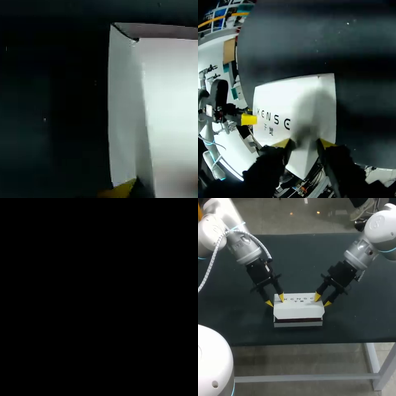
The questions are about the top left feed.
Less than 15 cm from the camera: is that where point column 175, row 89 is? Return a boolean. True
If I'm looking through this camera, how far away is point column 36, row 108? Its depth is about 14.8 cm.
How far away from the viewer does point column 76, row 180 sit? The depth is 18.4 cm.
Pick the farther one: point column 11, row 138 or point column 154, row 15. Farther: point column 11, row 138
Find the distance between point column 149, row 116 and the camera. I'd say 8.2 cm.
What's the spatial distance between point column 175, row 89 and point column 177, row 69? Just about 0.9 cm.
